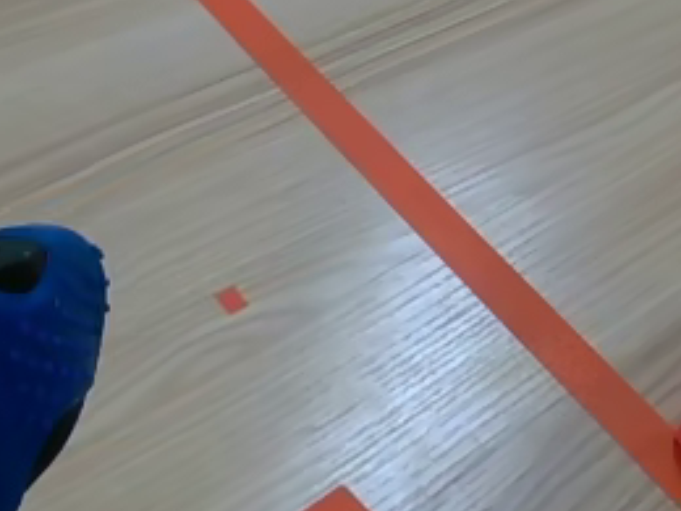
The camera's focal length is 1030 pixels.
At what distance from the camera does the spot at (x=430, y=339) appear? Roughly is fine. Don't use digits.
thirty-six centimetres
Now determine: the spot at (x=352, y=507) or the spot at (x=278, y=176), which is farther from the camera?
the spot at (x=278, y=176)
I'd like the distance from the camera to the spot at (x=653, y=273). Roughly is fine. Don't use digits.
thirty-eight centimetres
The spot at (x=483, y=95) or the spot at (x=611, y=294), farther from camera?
the spot at (x=483, y=95)
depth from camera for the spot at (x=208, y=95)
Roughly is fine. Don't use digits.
forty-three centimetres
